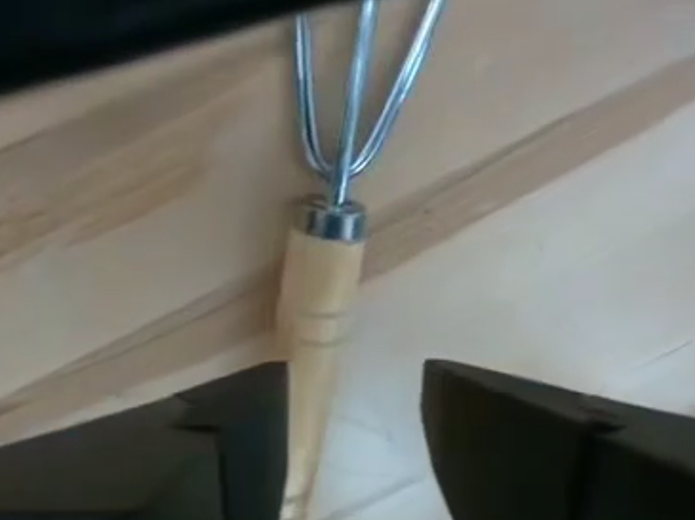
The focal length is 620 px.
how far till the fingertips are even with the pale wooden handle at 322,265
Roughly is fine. For the fingertips to be even with the pale wooden handle at 322,265, the arm must advance 4 cm.
